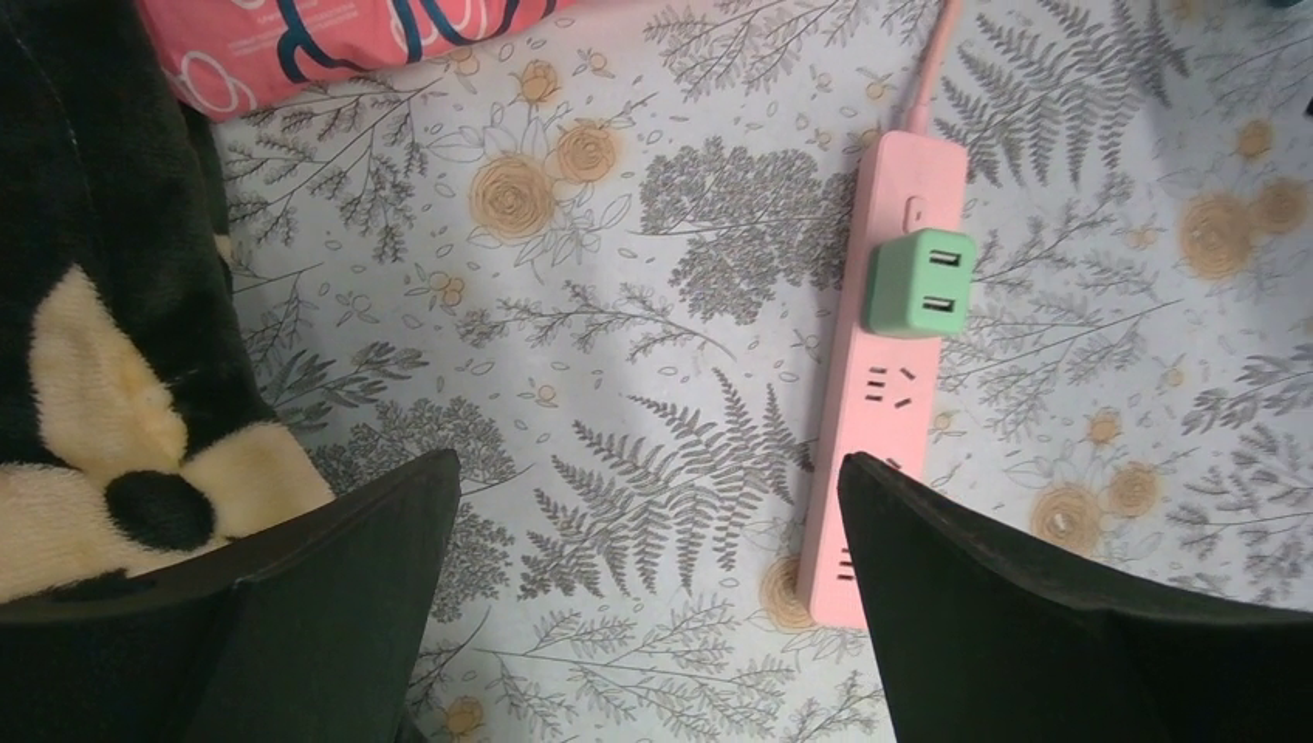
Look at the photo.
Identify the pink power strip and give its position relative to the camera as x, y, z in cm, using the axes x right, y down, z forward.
11.6, -9.8, 30.2
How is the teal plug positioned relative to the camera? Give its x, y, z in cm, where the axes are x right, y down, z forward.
10.2, -4.4, 25.6
